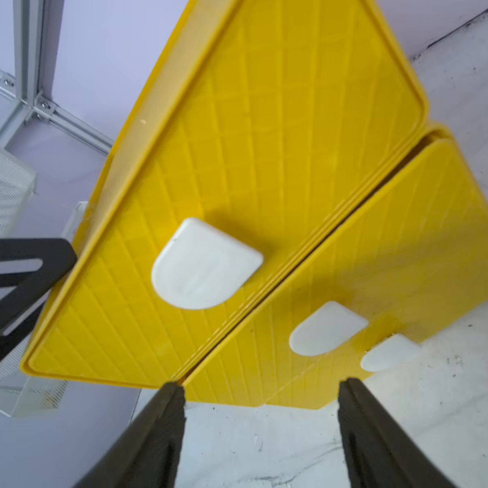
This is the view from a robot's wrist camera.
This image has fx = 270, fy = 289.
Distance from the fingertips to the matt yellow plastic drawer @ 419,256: 9.6 cm.
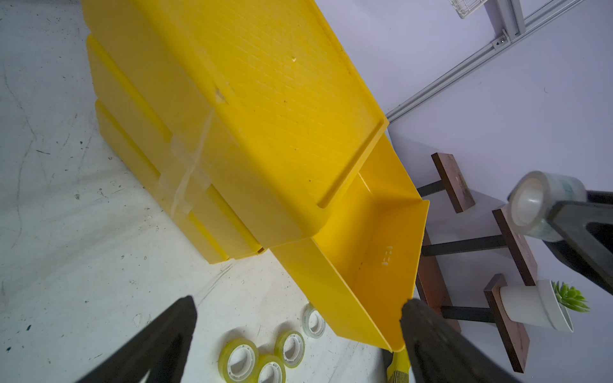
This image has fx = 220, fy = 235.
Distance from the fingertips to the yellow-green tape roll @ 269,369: 27.4 cm.
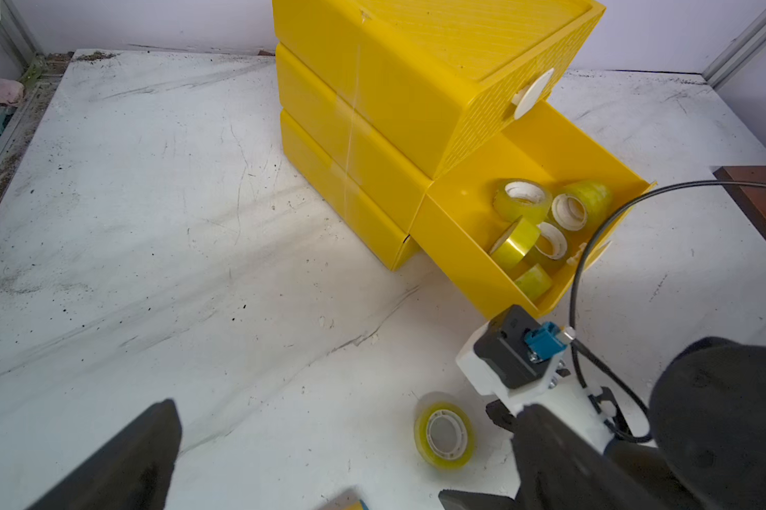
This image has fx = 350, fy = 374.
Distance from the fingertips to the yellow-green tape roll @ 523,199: 31.1 cm.
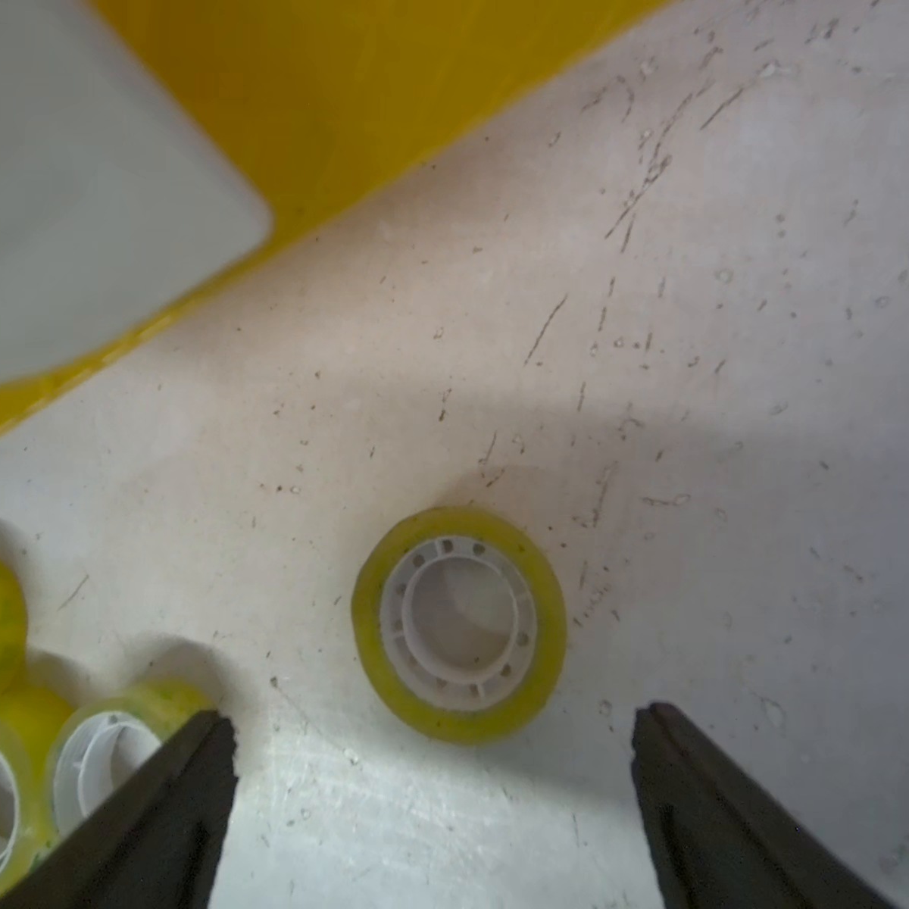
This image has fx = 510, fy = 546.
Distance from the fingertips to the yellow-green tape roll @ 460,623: 3.7 cm.
